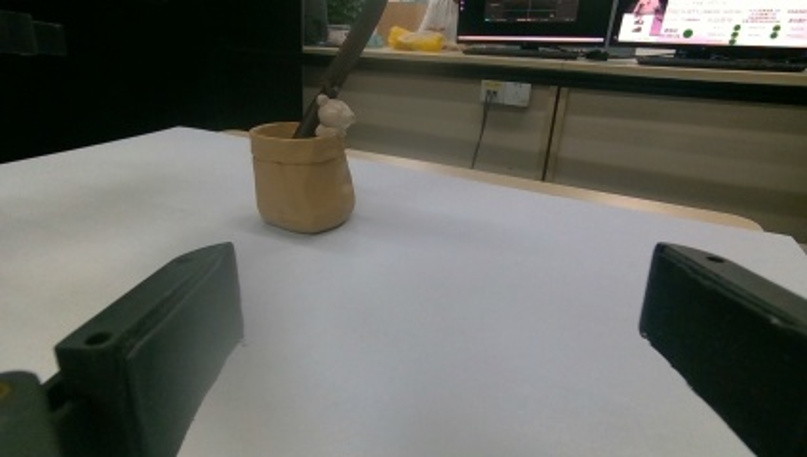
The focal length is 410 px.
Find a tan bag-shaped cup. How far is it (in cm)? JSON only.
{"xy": [303, 183], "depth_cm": 32.2}
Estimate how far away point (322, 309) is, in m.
0.252
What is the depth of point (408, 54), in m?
1.521
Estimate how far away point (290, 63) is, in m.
1.302
